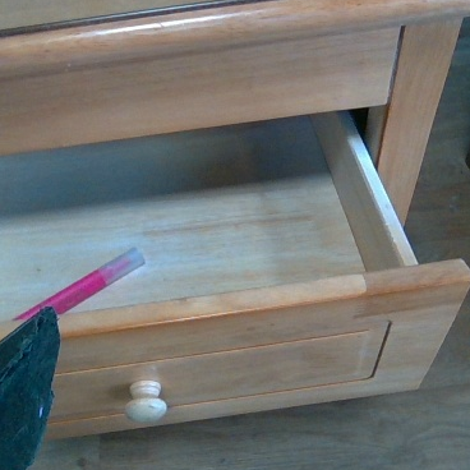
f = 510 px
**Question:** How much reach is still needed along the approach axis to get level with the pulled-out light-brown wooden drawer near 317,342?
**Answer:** 13.8 cm

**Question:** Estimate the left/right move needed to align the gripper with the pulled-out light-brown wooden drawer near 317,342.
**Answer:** 5.0 cm right

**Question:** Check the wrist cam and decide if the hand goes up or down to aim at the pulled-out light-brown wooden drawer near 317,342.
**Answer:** Down

